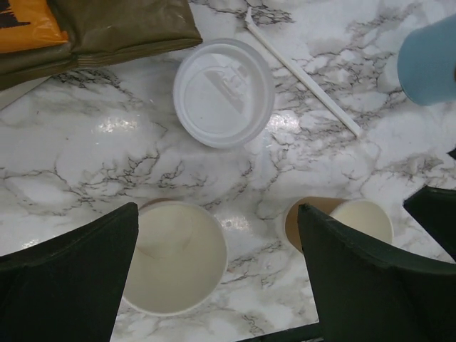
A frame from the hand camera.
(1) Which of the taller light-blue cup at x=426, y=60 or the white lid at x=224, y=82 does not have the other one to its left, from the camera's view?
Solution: the white lid
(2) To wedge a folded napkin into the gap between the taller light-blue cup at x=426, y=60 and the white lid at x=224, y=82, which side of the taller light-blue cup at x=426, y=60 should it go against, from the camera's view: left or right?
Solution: left
